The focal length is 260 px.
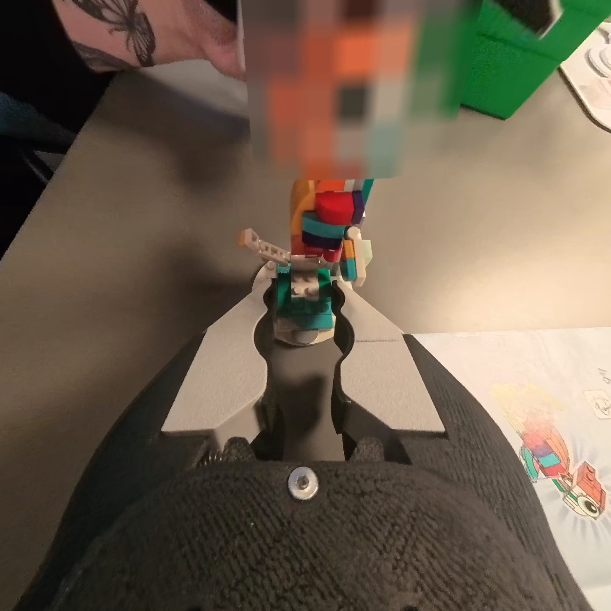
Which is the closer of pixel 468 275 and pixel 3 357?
pixel 3 357

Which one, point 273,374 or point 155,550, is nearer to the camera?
point 155,550

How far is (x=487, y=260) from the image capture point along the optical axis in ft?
0.63

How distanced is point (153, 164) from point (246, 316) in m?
0.17

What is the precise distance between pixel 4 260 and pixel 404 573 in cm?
23.4

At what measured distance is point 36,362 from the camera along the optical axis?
135mm

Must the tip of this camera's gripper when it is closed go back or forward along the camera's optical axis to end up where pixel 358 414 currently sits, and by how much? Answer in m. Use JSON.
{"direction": "back", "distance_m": 0.085}

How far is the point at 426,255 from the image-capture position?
18.8cm

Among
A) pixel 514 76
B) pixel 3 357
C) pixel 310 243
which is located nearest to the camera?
pixel 310 243

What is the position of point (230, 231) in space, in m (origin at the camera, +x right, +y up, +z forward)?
(-0.051, 0.051, 0.177)

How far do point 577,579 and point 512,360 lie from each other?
10.3cm

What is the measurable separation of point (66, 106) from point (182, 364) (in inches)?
11.48

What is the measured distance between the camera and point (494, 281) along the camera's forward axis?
186 mm

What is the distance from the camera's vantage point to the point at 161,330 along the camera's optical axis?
14.8 cm

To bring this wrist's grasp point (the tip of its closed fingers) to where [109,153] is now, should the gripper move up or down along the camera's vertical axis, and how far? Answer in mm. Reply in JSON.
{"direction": "up", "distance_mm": 98}

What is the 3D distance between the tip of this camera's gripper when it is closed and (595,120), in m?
0.38

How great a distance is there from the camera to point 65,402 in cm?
13.0

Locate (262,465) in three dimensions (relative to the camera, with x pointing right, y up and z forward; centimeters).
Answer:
(-0.9, -3.3, 5.3)

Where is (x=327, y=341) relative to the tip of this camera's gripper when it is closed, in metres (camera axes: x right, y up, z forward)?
(0.014, -0.035, 0.003)

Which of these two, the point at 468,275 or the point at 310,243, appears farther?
the point at 468,275

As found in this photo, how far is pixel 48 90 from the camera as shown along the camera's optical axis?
0.21 m

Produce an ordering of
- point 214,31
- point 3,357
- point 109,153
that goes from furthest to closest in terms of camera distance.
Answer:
point 109,153 → point 214,31 → point 3,357

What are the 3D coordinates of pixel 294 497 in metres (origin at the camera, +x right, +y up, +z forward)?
(-0.002, -0.037, 0.049)

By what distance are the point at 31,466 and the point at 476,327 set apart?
254 mm

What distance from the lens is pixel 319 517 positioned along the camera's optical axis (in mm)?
46

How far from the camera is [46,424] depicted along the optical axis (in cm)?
12.6
